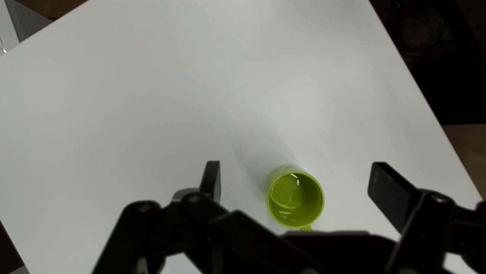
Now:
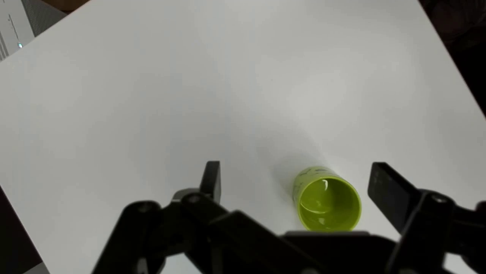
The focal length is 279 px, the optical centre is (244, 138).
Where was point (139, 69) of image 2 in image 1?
[121, 74]
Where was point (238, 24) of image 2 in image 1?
[215, 33]
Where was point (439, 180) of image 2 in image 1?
hidden
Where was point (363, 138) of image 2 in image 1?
[329, 138]
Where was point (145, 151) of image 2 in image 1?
[126, 151]
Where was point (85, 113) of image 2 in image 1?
[68, 115]
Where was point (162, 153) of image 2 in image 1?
[142, 153]
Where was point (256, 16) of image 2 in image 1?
[231, 26]
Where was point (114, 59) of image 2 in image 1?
[97, 64]
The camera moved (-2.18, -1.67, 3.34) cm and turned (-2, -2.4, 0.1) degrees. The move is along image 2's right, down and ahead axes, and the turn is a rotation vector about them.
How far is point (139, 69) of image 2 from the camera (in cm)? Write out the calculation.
Match in image 1: (121, 74)
Lens distortion: small
Corrected for the turn = (121, 74) rotated by (2, 2.4, -0.1) degrees = (134, 65)
Parallax in x = 134 - 139 = -5 px, too small to triangulate
Depth ≈ 48.9 cm
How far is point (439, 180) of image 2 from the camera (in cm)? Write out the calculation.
Match in image 1: hidden, so can't triangulate
Depth ≈ 44.7 cm
